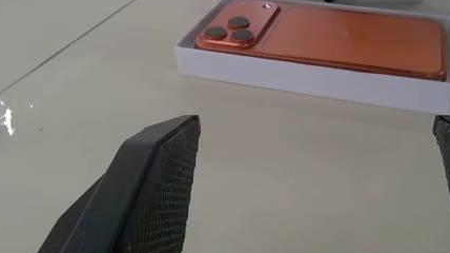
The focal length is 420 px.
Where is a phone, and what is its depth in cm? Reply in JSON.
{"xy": [366, 42], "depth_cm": 26.7}
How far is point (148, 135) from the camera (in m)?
0.083
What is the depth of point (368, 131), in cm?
22.7
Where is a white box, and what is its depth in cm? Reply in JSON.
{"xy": [417, 95], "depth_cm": 23.6}
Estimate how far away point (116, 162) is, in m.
0.073
